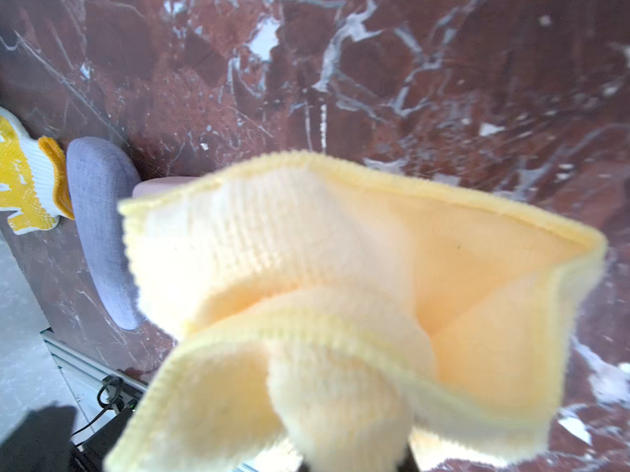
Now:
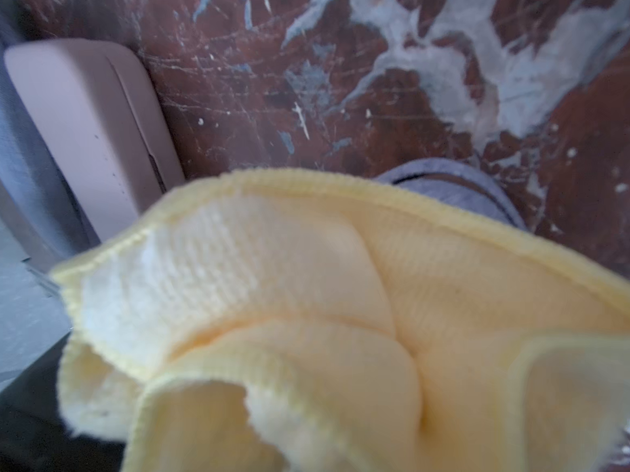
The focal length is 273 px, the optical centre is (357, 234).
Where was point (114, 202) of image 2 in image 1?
hidden
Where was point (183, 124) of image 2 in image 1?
hidden
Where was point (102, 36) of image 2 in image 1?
[199, 171]
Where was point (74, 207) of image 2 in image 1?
hidden
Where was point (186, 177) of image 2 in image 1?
hidden
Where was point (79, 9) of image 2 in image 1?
[185, 155]
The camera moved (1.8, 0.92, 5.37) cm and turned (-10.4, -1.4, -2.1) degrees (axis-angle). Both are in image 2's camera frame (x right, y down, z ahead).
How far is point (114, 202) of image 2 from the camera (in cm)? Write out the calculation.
Same point in image 1: hidden, so can't triangulate
Depth ~ 13.8 cm
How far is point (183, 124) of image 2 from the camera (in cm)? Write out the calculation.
Same point in image 1: hidden, so can't triangulate
Depth ~ 13.4 cm
